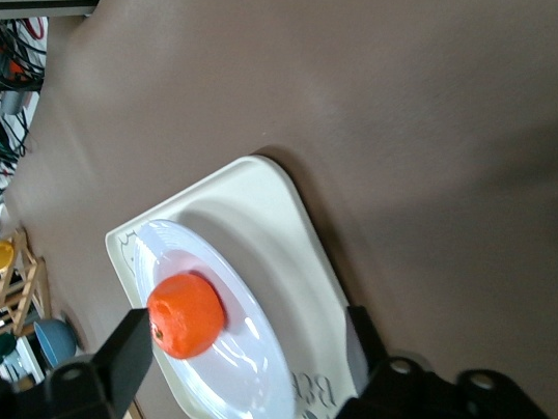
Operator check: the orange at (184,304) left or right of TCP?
Left, no doubt.
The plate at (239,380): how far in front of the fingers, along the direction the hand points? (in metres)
Close to 0.233 metres.
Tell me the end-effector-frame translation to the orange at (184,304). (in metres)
Move the gripper 0.069 metres left, 0.081 metres down and 0.188 metres forward.
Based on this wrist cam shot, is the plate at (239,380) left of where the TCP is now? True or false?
True
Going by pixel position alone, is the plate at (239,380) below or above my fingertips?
The plate at (239,380) appears below the fingertips in the image.
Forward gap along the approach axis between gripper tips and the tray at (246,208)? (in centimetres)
Estimated 15.0 centimetres.
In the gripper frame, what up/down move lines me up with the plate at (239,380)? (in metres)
The TCP, moving up or down in the gripper's frame to center on the plate at (239,380), needs to go 0.186 metres down.
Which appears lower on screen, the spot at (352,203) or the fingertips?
In the camera image, the fingertips appear lower than the spot at (352,203).
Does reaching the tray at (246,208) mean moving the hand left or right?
It's left for the tray at (246,208).
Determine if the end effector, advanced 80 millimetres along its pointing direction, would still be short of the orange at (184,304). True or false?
True
